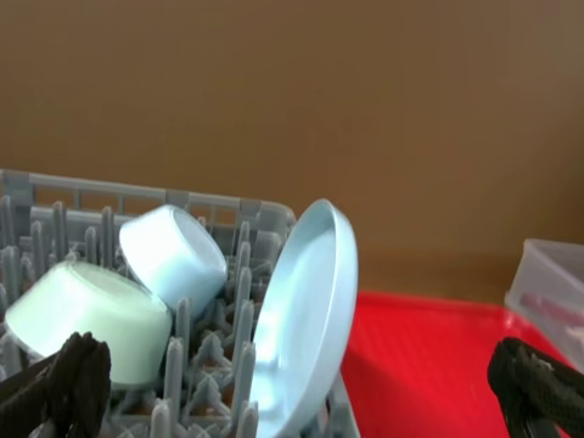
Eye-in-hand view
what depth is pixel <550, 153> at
roughly 0.691 m
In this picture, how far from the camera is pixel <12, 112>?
roughly 0.552 m
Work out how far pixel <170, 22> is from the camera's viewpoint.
roughly 0.531 m
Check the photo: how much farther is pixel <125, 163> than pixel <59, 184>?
roughly 0.114 m
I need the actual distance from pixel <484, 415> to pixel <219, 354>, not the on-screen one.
roughly 0.268 m
